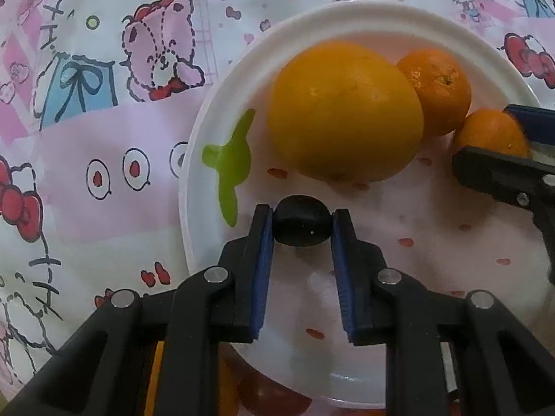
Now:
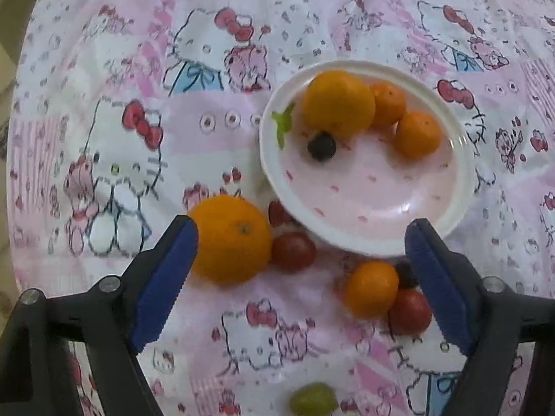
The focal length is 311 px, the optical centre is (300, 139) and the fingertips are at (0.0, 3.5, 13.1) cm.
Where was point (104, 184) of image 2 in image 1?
out of view
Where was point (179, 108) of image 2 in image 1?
[54, 157]
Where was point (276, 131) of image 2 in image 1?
[216, 187]
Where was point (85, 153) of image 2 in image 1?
out of view
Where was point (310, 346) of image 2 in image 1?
out of view
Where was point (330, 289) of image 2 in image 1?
out of view
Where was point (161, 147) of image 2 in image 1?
[45, 232]
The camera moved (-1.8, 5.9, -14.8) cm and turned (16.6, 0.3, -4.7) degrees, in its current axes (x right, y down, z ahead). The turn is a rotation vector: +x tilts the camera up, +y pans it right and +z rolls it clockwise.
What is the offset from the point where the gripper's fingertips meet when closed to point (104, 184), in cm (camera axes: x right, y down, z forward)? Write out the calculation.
Same point in image 1: out of view, so can't triangulate
Estimated depth ~ 20.4 cm
Right of the camera ~ -15.1 cm
Down from the camera ~ 3.5 cm
Offset = (right, down, depth) - fingertips = (-15.1, 3.5, 20.4) - (0.0, 3.5, 13.1) = (-15.1, 0.0, 7.3) cm
Is that point where the fingertips would close? no
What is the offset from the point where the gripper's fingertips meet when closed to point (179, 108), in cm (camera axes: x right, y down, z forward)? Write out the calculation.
Same point in image 1: (54, 157)
Lens distortion: too large to triangulate
Estimated depth ~ 26.0 cm
Right of the camera ~ -10.7 cm
Down from the camera ~ -2.7 cm
Offset = (right, down, depth) - fingertips = (-10.7, -2.7, 26.0) - (0.0, 3.5, 13.1) = (-10.7, -6.2, 12.9) cm
Is that point where the fingertips would close? no
